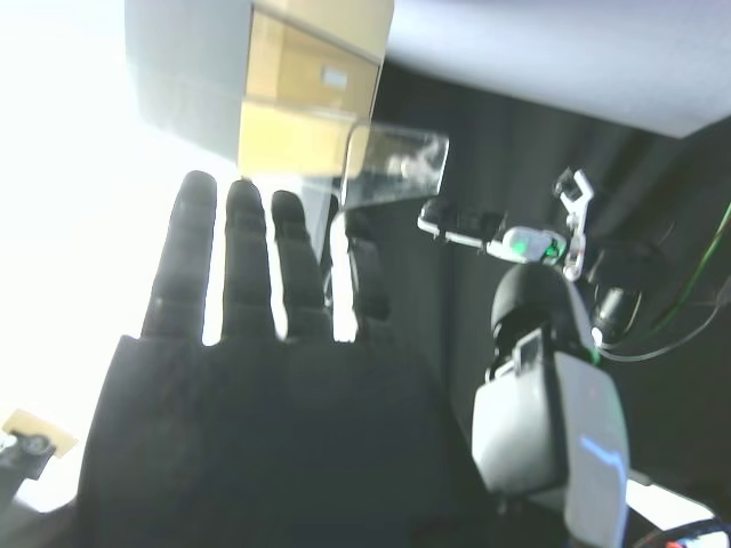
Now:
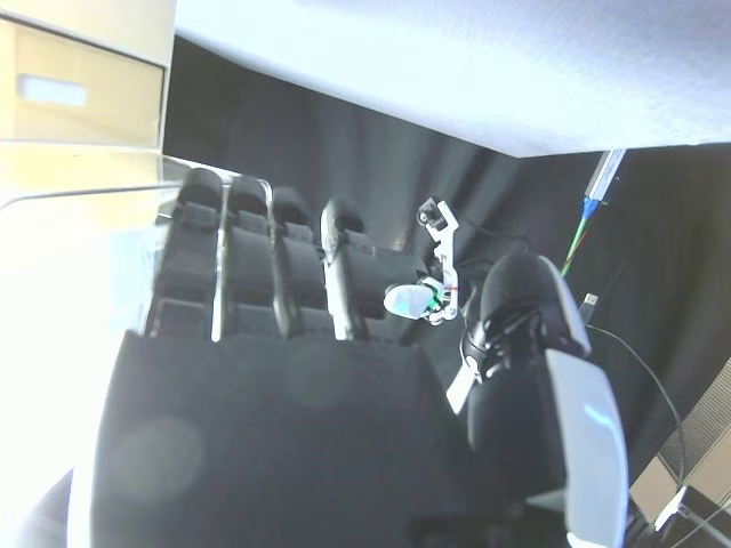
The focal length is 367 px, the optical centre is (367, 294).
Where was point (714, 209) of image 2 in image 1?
out of view
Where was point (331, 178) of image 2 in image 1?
[476, 164]
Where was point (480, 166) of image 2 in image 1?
[635, 149]
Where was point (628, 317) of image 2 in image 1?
out of view
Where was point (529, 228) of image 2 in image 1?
[692, 218]
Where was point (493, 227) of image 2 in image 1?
[648, 215]
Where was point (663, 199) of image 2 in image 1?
out of view
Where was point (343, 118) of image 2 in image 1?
[492, 107]
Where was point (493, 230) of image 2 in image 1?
[648, 218]
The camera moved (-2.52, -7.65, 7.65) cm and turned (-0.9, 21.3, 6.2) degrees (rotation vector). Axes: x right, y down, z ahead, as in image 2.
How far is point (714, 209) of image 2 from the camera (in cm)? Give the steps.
Match in image 1: out of view, so can't triangulate
Depth ≈ 82.0 cm
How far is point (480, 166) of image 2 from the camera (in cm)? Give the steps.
Match in image 1: (635, 149)
Lens distortion: too large to triangulate
Depth ≈ 79.8 cm
